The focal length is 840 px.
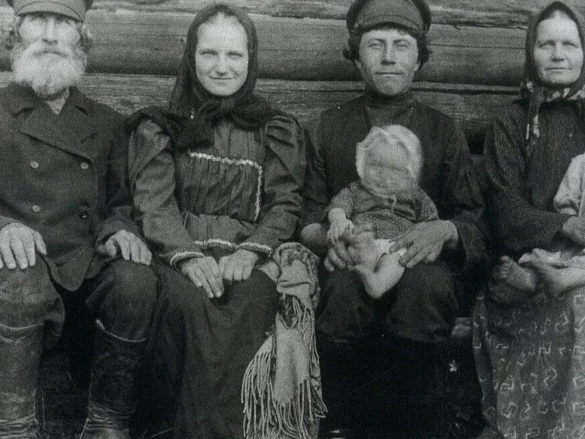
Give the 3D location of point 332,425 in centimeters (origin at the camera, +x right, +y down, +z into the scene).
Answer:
(15, 78, 317)

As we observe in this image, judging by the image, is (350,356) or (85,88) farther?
(85,88)

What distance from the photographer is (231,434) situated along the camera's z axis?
9.83 feet

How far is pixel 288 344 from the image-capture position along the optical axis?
3063 millimetres

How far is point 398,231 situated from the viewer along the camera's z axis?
3271 millimetres

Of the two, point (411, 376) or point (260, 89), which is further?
point (260, 89)

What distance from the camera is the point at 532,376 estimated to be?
3.12 metres

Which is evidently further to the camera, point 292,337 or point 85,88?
point 85,88

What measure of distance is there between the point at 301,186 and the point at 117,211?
0.75 meters

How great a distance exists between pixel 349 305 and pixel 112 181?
113cm

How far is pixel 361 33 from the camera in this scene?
364cm

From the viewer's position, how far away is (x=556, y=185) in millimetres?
3386

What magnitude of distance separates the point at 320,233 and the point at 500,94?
55.4 inches

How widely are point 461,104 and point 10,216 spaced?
2154 mm

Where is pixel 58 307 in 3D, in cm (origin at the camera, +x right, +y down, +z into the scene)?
(-83, 31, 302)

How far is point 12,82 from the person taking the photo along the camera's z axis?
341cm

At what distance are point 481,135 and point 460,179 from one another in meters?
0.68

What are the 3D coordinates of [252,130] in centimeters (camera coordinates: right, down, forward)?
(-16, -36, 347)

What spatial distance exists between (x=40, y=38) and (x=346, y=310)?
1.61m

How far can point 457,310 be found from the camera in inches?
123

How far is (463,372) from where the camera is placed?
3.79 m
